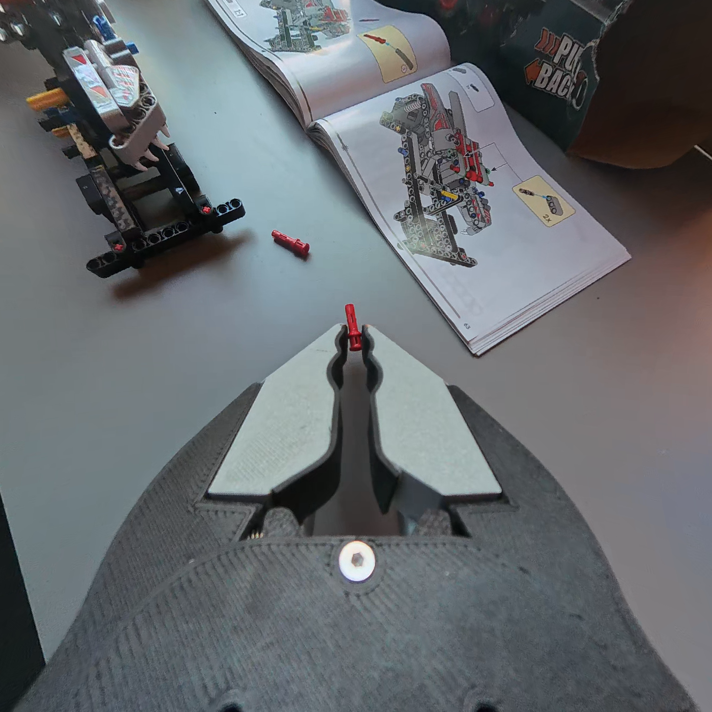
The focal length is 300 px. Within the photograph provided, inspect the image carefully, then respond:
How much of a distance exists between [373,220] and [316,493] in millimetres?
171

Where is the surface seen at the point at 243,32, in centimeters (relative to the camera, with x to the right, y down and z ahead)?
(-8.7, -25.0, 23.1)

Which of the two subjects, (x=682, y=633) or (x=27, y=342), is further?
(x=27, y=342)

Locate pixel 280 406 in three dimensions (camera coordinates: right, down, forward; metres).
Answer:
(-0.022, 0.015, 0.087)

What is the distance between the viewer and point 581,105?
7.26 inches

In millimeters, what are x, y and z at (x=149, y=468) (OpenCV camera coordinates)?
(-98, 53, 142)

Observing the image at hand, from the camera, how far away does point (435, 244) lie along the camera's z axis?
18.5 centimetres

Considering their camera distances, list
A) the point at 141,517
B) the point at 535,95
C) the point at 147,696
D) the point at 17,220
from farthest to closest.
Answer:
the point at 535,95 → the point at 17,220 → the point at 141,517 → the point at 147,696

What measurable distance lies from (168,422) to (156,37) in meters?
0.307

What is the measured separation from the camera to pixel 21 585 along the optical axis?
4.98 inches

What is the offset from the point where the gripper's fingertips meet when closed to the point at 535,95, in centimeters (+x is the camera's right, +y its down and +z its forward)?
(12.6, -16.8, 5.6)

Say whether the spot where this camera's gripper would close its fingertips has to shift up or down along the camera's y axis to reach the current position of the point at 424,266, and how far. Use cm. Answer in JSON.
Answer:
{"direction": "up", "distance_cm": 4.0}

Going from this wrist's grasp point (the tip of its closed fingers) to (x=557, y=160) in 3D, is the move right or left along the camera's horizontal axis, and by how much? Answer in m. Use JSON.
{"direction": "right", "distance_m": 0.143}

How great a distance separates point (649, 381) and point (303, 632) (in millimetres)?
209

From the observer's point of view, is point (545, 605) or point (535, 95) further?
point (535, 95)

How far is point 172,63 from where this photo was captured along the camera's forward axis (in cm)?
22.9

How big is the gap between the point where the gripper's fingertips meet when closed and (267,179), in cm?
12.7

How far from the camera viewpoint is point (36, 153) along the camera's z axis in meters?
0.198

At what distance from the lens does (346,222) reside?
19.0cm

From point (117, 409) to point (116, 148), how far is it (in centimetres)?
11.8

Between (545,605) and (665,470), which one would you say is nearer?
(545,605)

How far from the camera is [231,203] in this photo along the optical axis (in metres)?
0.173

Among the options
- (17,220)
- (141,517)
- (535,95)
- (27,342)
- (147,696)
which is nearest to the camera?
(147,696)

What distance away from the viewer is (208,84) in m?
0.224

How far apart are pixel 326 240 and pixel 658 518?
225mm

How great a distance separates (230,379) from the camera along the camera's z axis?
156mm

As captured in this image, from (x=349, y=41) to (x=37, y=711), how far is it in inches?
12.59
